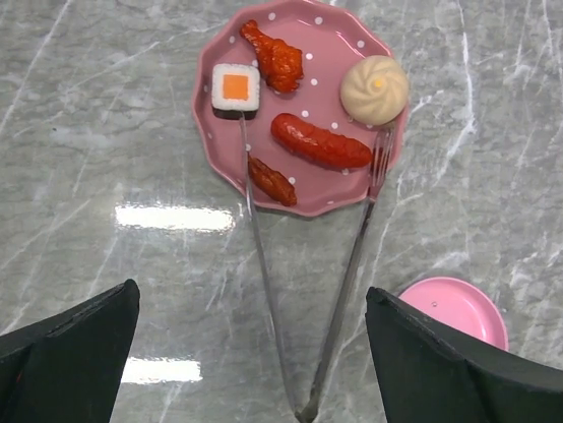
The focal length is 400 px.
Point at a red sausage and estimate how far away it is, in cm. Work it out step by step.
Pixel: (321, 142)
Edge pixels: (272, 127), (367, 164)
Apparent span = √((367 − 272)² + (164 − 127)²) = 102 px
Physical span ≈ 9.2 cm
Depth = focal length × physical span / apparent span = 400 × 9.2 / 102 = 36.1 cm
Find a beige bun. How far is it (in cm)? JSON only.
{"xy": [375, 91], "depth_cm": 33.6}
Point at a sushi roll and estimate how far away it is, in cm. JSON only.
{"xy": [236, 91], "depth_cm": 33.6}
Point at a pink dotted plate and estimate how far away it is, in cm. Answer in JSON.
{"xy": [220, 133], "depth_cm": 35.5}
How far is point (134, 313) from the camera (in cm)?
14.7
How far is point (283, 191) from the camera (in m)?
0.340
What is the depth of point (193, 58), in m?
0.364
